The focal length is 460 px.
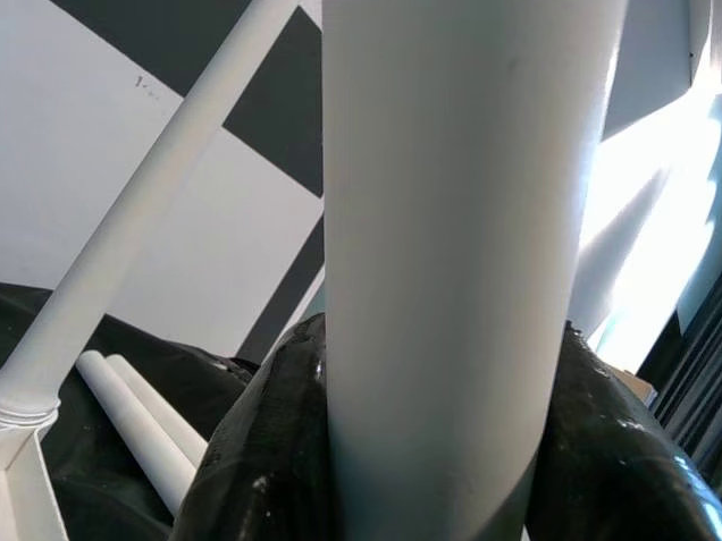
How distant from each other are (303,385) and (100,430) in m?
0.380

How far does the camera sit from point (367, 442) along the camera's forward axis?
2.37 inches

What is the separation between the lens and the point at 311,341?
7.3 cm

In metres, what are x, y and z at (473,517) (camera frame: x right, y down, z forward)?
(0.015, 0.033, 0.060)

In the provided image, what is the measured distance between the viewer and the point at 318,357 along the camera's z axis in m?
0.069

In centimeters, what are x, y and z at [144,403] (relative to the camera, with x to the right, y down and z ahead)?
(-19.8, 12.2, 42.1)

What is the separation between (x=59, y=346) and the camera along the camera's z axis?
0.283 meters

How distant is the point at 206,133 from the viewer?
0.306 metres

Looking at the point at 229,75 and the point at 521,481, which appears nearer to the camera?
the point at 521,481

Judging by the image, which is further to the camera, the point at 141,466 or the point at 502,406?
the point at 141,466

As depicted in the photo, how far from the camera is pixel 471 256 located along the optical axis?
0.176 feet

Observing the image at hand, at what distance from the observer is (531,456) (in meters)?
0.060

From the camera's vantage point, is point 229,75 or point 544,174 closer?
point 544,174

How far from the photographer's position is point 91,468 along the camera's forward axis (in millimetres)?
331

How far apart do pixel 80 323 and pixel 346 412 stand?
0.287 meters

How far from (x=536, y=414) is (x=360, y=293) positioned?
0.028m

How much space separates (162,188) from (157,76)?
0.331m

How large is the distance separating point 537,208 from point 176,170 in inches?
11.39

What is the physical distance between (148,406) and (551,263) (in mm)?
442

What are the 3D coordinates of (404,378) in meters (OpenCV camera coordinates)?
(0.005, 0.013, 0.056)

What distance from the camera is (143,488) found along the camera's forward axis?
337 millimetres
